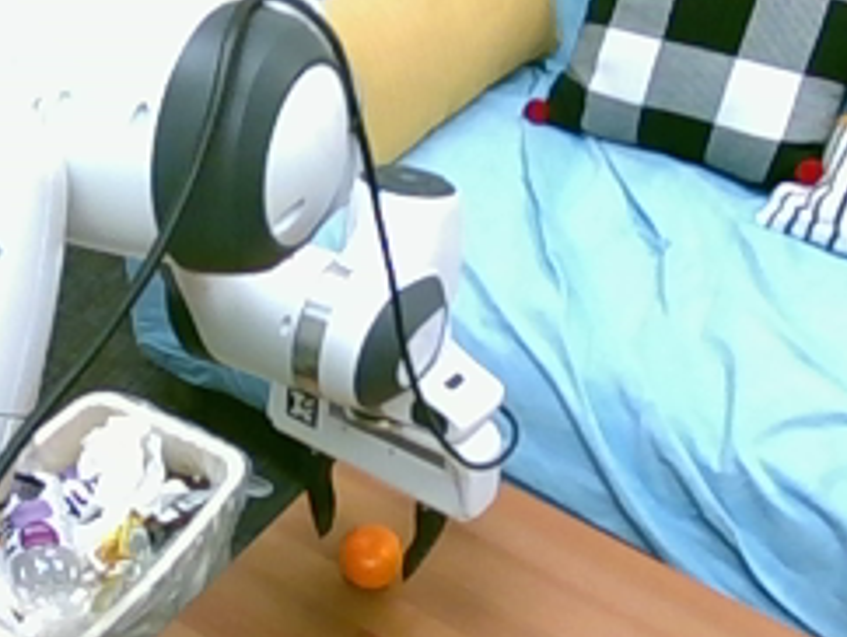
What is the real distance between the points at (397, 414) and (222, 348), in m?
0.157
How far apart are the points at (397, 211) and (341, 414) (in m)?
0.212
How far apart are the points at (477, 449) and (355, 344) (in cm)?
17.5
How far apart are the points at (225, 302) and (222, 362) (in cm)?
5.1
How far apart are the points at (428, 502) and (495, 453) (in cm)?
7.2
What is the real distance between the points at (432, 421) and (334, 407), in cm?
11.0
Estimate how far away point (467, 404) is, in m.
1.011
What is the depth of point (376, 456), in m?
1.088
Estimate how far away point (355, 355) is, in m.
0.896
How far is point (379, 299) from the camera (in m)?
0.894
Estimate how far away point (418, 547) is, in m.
1.118
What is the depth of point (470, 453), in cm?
101.9
